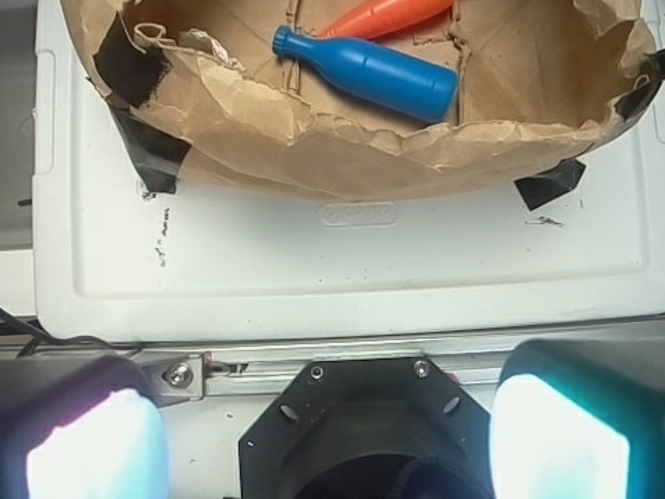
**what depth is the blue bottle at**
265 millimeters

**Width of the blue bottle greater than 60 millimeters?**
no

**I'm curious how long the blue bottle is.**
112 millimeters

